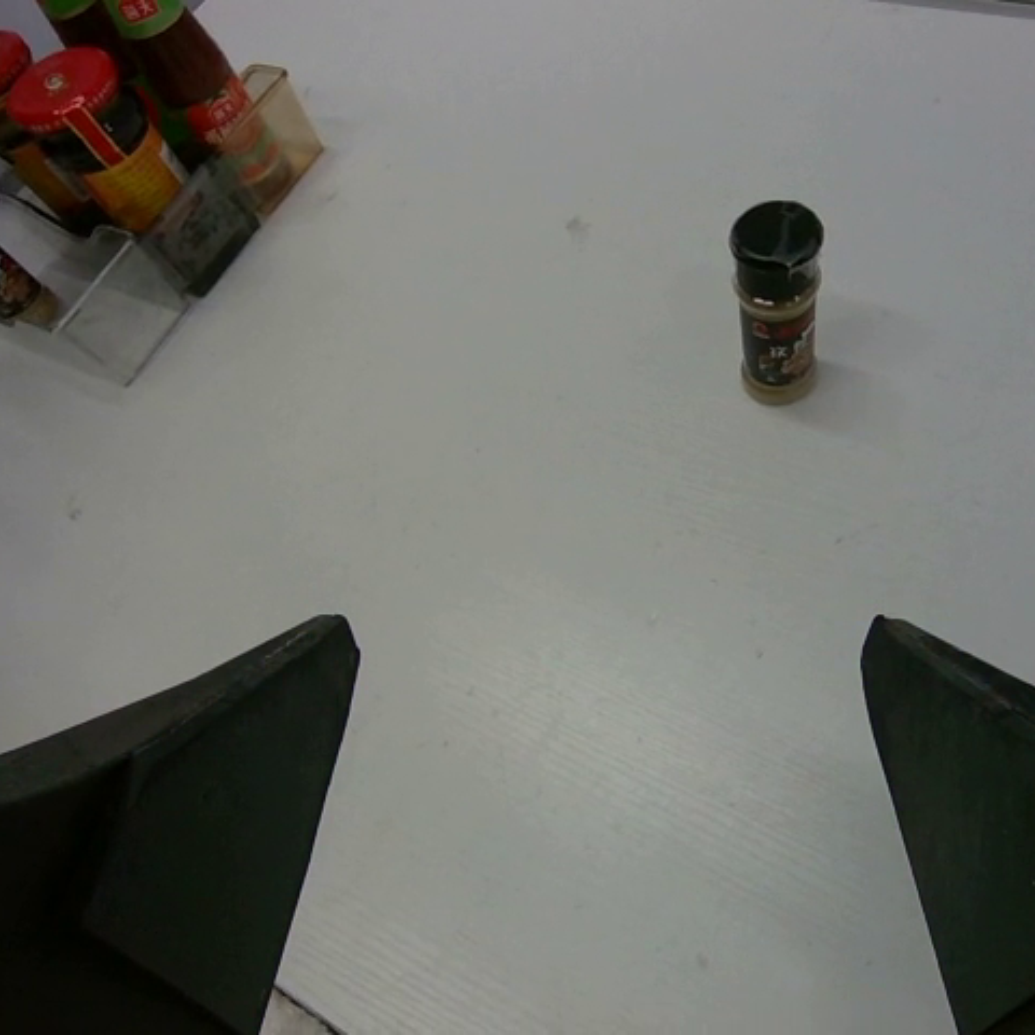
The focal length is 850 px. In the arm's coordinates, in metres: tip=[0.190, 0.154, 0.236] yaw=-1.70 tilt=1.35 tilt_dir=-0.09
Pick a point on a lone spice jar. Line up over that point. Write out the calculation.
Lone spice jar: at (777, 302)
Where the gripper would land: (716, 825)
Error right in the image ≈ 0.047 m
Error up in the image ≈ 0.212 m
Image right, in the arm's axes = (cos(yaw), sin(yaw)) = (cos(-1.70), sin(-1.70)) = (-0.129, -0.992)
Image up, in the arm's axes = (-sin(yaw), cos(yaw)) = (0.992, -0.129)
Move = error right × image right + error up × image up = 0.047 × (-0.129, -0.992) + 0.212 × (0.992, -0.129) = (0.204, -0.074) m
Target = tip + move = (0.190, 0.154) + (0.204, -0.074) = (0.394, 0.080) m
Distance to move = √(0.204² + (-0.074)²) = 0.217 m
Lined up already (within 0.02 m)? 0.217 ≥ 0.02, so no
